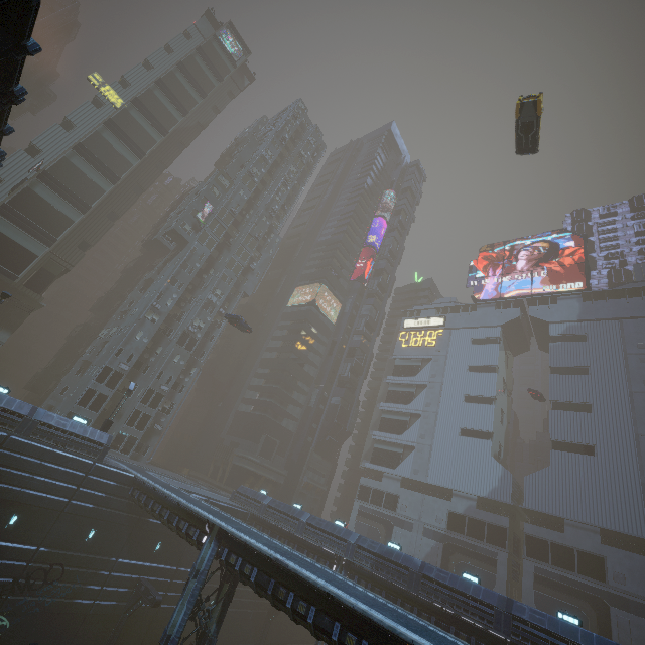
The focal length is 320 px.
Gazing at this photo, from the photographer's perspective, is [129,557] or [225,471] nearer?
[129,557]

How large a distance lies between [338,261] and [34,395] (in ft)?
203

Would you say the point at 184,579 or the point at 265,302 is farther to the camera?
the point at 265,302

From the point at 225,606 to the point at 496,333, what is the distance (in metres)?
58.5

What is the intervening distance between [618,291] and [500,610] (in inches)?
2135

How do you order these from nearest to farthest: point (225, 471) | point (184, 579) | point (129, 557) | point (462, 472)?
point (129, 557), point (184, 579), point (462, 472), point (225, 471)

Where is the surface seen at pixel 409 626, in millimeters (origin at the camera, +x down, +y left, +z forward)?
(12219, -3506, 12969)

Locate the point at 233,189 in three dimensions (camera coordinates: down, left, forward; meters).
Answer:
(-22.69, 15.27, 55.22)

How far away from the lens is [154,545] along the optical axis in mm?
29109

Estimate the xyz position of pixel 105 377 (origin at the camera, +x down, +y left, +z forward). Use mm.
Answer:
(6663, 26348, 39125)

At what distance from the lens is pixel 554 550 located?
39.8 meters

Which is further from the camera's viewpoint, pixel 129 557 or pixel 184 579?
pixel 184 579

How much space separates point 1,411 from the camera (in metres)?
22.6

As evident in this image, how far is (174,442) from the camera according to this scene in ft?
208

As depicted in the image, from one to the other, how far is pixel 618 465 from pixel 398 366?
36675mm

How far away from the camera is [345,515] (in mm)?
71375

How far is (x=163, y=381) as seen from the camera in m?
44.2

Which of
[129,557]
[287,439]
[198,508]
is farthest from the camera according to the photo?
[287,439]

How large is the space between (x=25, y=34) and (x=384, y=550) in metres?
36.1

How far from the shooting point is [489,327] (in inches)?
2451

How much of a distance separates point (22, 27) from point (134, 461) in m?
43.1

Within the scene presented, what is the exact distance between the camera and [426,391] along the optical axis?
203 ft

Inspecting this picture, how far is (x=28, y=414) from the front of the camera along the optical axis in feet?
77.6
